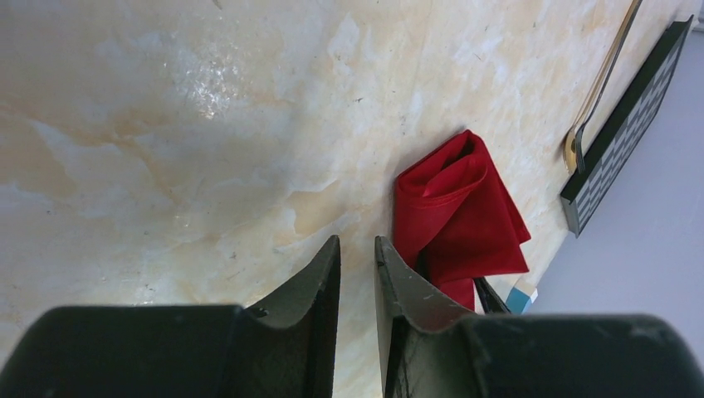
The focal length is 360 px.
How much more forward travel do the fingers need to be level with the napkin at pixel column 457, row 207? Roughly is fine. about 0.06 meters
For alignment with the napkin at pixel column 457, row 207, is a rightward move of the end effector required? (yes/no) yes
